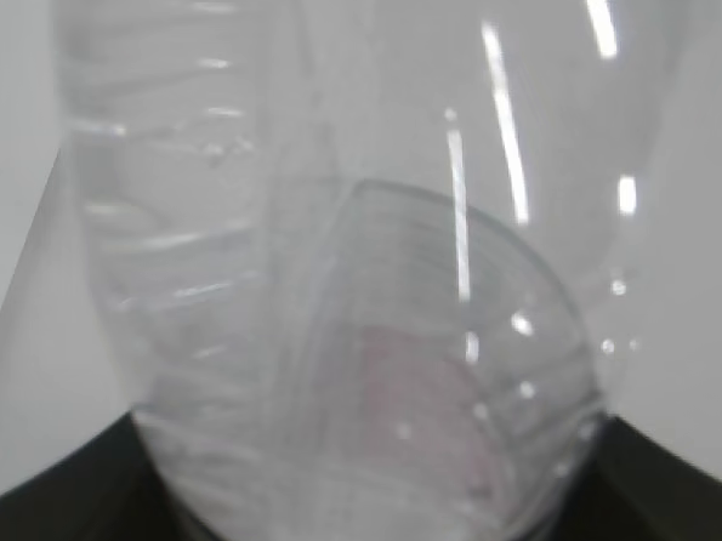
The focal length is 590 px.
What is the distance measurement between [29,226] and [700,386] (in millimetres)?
491

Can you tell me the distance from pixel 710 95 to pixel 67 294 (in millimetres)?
474

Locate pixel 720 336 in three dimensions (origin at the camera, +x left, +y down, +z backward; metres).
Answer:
(-0.207, 0.038, -0.347)

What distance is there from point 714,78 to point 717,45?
0.071 ft

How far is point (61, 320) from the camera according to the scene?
1.521 ft

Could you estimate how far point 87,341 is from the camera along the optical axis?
45.9 cm

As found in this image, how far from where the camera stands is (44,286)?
18.60 inches

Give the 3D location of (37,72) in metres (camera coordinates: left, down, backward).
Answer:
(0.253, -0.155, -0.464)

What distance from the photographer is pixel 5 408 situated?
0.44 metres

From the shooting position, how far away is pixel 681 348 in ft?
1.15

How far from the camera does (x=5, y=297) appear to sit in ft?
1.52

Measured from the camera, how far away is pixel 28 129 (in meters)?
0.46

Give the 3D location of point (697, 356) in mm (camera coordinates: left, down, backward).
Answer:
(-194, 49, -348)

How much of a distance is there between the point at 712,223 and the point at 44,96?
0.49 m

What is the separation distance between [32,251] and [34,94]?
0.12 metres

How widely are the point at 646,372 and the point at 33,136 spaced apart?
0.47 metres

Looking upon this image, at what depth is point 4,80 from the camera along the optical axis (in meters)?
0.43

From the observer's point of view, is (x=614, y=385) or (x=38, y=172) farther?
(x=38, y=172)

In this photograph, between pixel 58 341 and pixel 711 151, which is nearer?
pixel 711 151

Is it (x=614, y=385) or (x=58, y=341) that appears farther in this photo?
(x=58, y=341)

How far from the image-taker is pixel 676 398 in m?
0.35
